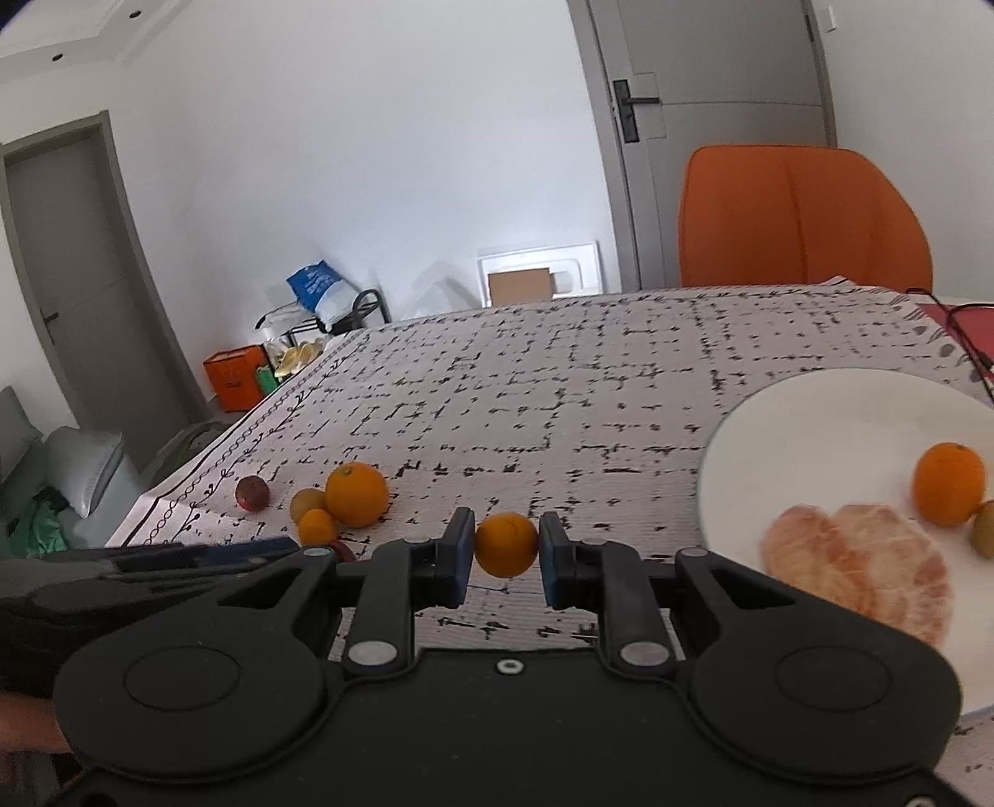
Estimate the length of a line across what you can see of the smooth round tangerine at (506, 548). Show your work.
Actual size ≈ 1.9 cm
Opposite edges: (506, 513), (506, 578)
Size in pixels = 578 - 513 = 65 px
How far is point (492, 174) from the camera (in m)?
1.550
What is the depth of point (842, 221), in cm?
57.4
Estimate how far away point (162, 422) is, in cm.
213.0
